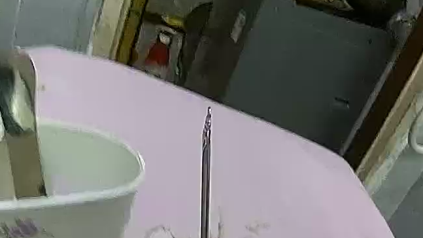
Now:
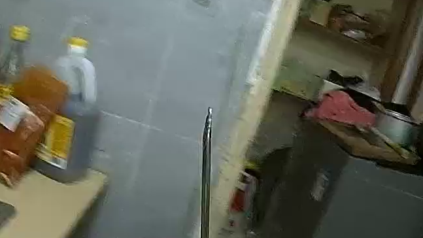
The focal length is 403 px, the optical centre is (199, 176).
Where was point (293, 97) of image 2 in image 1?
out of view
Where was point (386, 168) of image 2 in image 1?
[308, 7]
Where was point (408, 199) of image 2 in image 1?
[335, 42]
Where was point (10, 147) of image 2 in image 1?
out of view
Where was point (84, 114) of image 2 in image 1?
out of view
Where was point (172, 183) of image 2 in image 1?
[59, 1]
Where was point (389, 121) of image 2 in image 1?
out of view
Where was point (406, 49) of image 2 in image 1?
out of view
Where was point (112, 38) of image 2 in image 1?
out of view
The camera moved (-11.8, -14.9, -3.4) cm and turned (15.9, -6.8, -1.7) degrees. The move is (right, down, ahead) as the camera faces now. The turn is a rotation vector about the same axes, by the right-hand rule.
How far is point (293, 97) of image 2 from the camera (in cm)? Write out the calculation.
In image 1: out of view, so can't triangulate
Depth by eye ≈ 200.3 cm
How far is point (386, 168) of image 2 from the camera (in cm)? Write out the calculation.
In image 1: (308, 7)
Lens distortion: too large to triangulate
Depth by eye ≈ 114.0 cm
